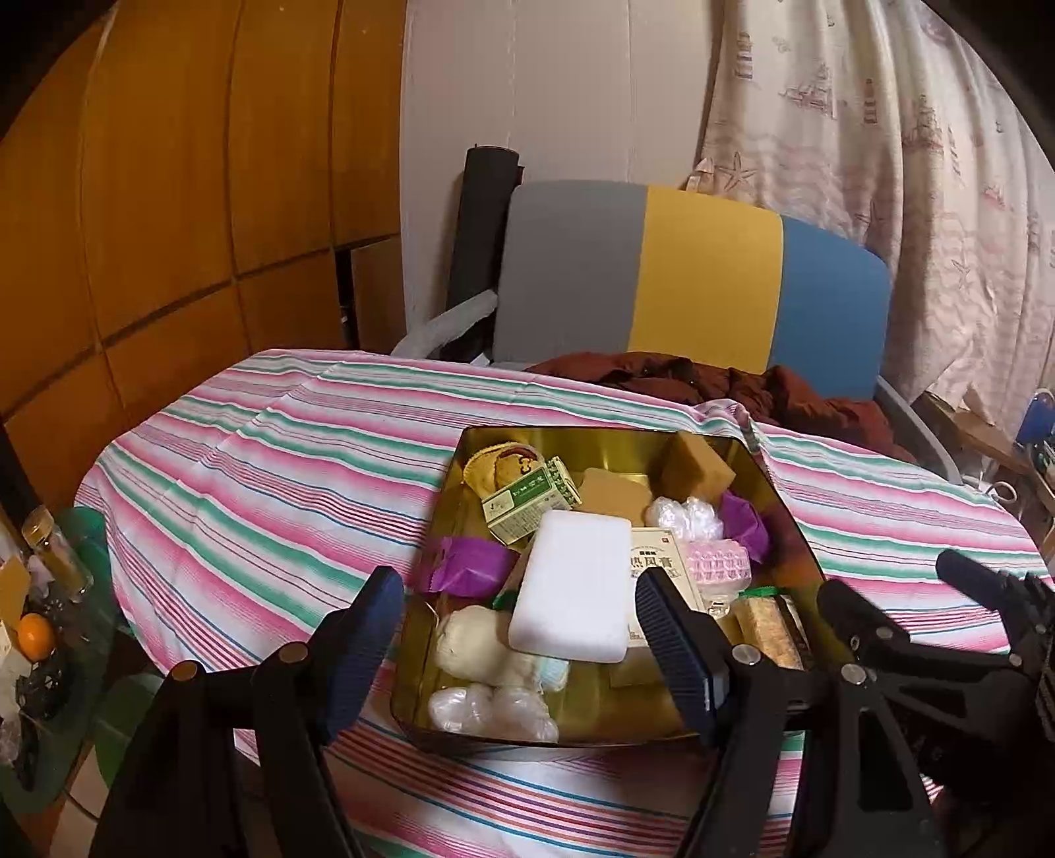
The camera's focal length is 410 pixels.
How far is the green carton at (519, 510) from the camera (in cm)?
30.4
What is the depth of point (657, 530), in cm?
26.1
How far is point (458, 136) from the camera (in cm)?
104.8
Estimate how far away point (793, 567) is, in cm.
25.7
